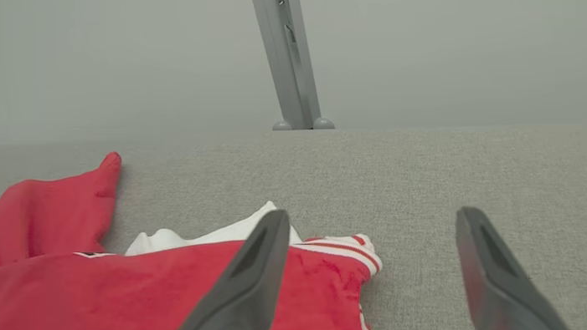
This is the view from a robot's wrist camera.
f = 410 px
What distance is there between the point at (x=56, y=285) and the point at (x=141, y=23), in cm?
60 cm
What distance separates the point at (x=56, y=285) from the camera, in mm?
223 mm
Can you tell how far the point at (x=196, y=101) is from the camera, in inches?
31 in
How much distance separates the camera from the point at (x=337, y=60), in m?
0.67 m
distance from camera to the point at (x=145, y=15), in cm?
72 cm
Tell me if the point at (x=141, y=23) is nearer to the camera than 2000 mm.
yes
